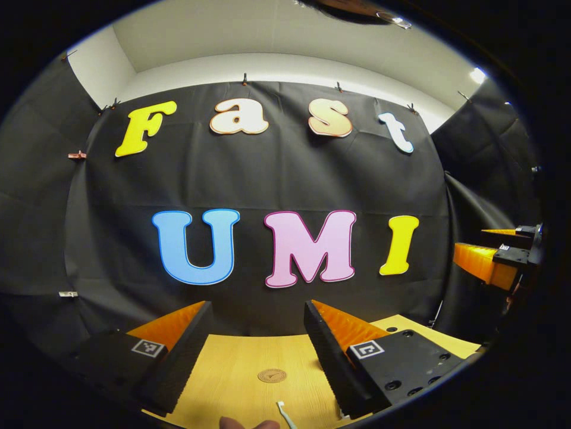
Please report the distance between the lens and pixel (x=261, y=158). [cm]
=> I'd say 66.4 cm.
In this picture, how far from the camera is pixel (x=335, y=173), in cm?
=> Close to 71.0 cm.
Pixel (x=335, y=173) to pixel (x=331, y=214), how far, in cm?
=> They're about 18.3 cm apart.
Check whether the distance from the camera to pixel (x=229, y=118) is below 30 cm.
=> nope
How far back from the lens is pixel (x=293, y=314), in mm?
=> Maybe 668 mm.
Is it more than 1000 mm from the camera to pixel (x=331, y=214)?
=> nope
